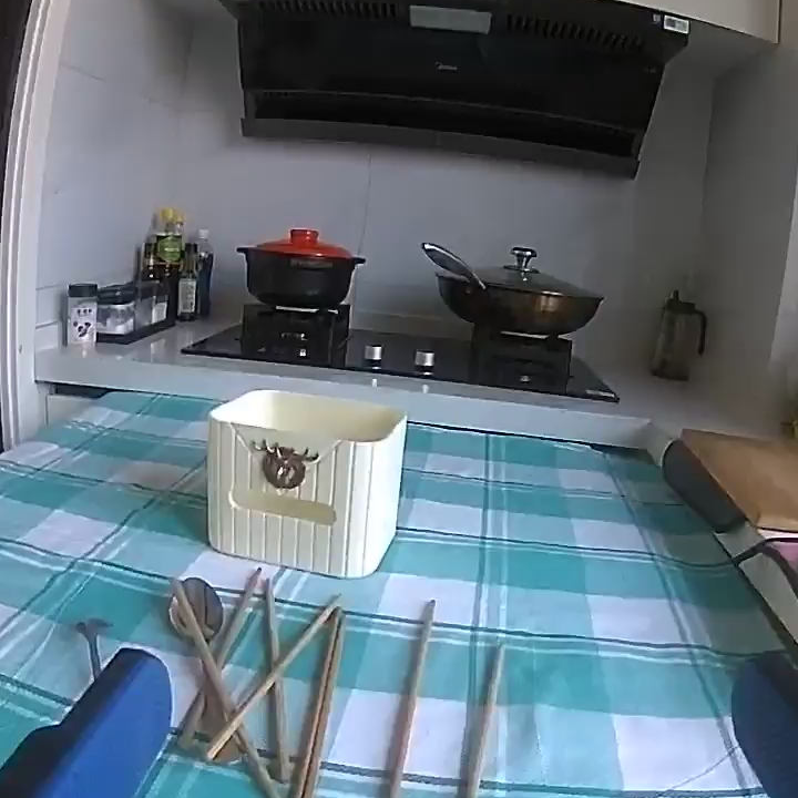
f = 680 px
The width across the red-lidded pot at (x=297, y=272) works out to 20.9 cm.
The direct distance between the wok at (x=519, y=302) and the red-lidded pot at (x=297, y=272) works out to 40.9 cm.
